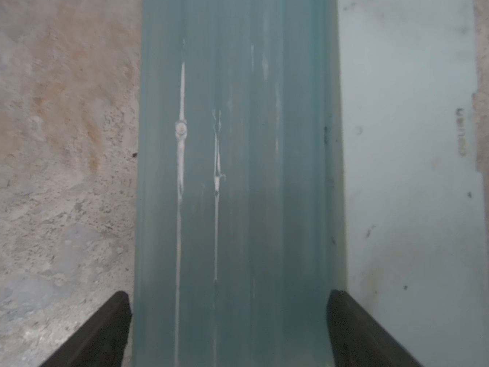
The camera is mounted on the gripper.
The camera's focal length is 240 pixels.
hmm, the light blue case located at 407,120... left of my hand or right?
right
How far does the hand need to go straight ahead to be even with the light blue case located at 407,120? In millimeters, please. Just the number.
42
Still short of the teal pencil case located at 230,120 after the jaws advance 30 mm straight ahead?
yes
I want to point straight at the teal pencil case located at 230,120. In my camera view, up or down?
up
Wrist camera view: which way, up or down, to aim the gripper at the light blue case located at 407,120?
up
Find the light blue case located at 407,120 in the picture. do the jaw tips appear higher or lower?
lower
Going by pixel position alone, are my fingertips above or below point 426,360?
above
